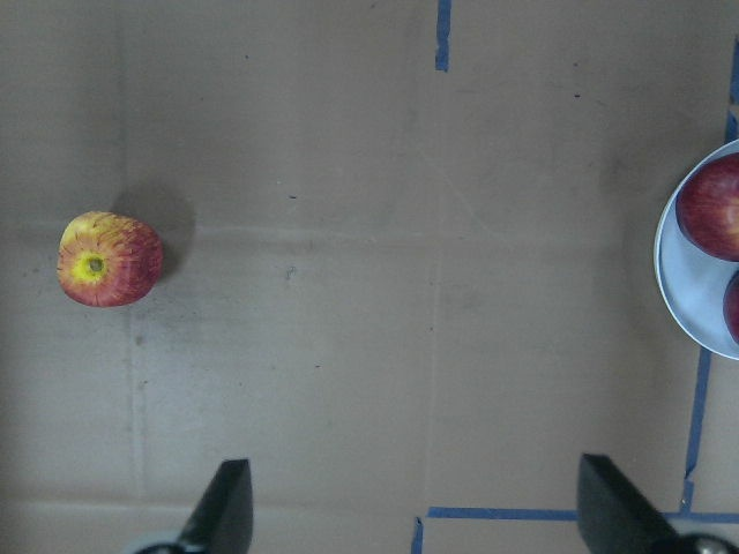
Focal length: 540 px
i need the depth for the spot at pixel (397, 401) Somewhere near 45.4 centimeters.
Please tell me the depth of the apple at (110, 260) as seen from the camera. About 37.2 centimeters from the camera.
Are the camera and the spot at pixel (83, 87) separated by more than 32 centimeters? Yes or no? yes
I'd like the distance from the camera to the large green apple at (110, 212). There isn't a large green apple in this view.
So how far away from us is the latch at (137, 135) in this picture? No latch in view, so I can't say.
